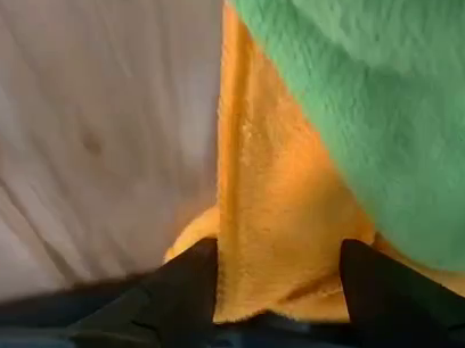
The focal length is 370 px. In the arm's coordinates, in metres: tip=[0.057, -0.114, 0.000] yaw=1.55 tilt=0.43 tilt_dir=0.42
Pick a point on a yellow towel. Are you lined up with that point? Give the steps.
Yellow towel: at (286, 213)
Going straight down, the gripper lands at: (283, 255)
Offset right in the picture ≈ 0.001 m
Offset up in the picture ≈ 0.015 m
Picture right, in the arm's axes = (cos(yaw), sin(yaw)) = (cos(1.55), sin(1.55)) = (0.021, 1.000)
Picture up, in the arm's axes = (-sin(yaw), cos(yaw)) = (-1.000, 0.021)
Move = offset right * picture right + offset up * picture up = 0.001 * (0.021, 1.000) + 0.015 * (-1.000, 0.021) = (-0.015, 0.001) m
Goal = tip + move = (0.057, -0.114) + (-0.015, 0.001) = (0.042, -0.113) m
Length of the move = sqrt((-0.015)^2 + 0.001^2) = 0.015 m
Lined up (within 0.02 m)? 0.015 < 0.02, so yes
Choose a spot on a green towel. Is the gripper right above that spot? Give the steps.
Green towel: at (448, 77)
Going straight down, the gripper lands at: (283, 255)
Offset right in the picture ≈ 0.038 m
Offset up in the picture ≈ 0.051 m
Picture right, in the arm's axes = (cos(yaw), sin(yaw)) = (cos(1.55), sin(1.55)) = (0.021, 1.000)
Picture up, in the arm's axes = (-sin(yaw), cos(yaw)) = (-1.000, 0.021)
Move = offset right * picture right + offset up * picture up = 0.038 * (0.021, 1.000) + 0.051 * (-1.000, 0.021) = (-0.050, 0.039) m
Goal = tip + move = (0.057, -0.114) + (-0.050, 0.039) = (0.007, -0.075) m
Length of the move = sqrt((-0.050)^2 + 0.039^2) = 0.063 m
Lined up (within 0.02 m)? 0.063 >= 0.02, so no
